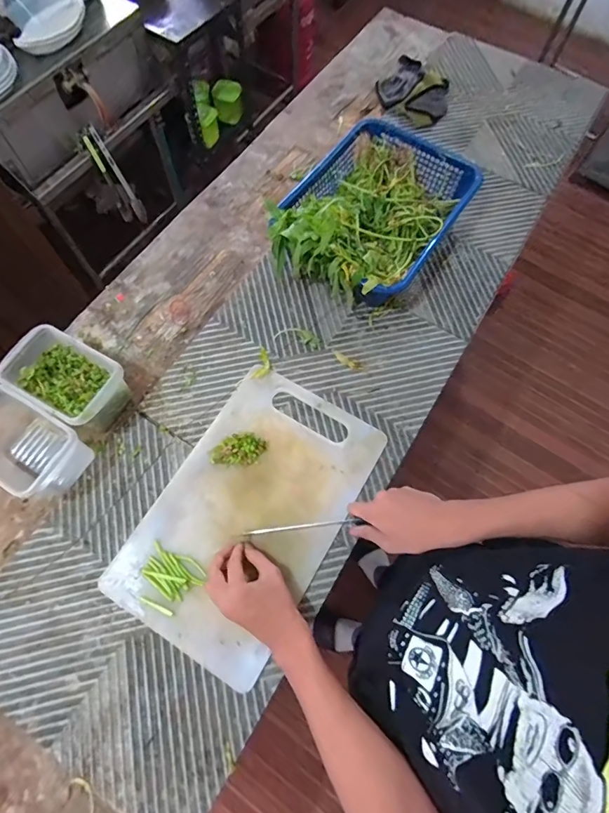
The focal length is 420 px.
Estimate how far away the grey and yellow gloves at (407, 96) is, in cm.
89.6
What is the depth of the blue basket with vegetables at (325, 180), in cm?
72.1
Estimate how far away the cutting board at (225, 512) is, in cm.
60.9
